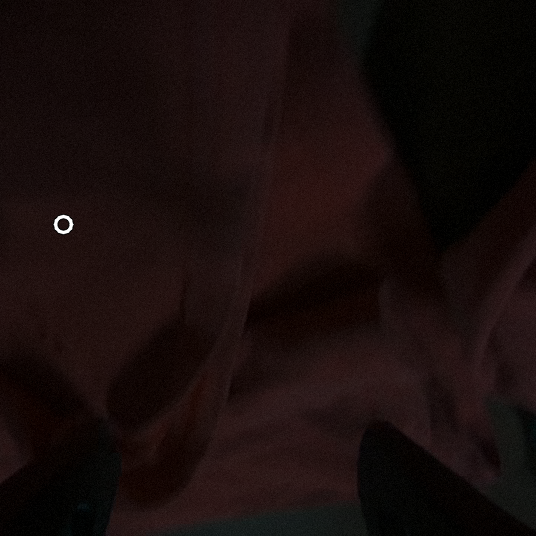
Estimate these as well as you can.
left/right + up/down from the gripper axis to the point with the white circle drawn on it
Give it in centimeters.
left 4.3 centimeters, up 3.1 centimeters
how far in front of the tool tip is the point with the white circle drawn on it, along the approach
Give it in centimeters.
about 4.2 centimeters
